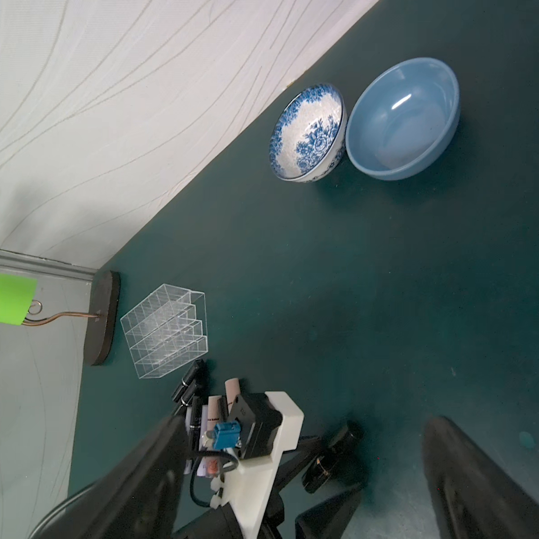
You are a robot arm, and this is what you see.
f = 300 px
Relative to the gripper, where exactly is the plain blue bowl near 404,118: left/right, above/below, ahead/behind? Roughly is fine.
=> 12 cm right, 7 cm up, 31 cm forward.
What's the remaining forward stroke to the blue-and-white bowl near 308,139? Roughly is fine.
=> 38 cm.
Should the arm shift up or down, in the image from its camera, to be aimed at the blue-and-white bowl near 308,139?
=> Up.
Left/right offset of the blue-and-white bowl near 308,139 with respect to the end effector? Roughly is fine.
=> 1 cm right.
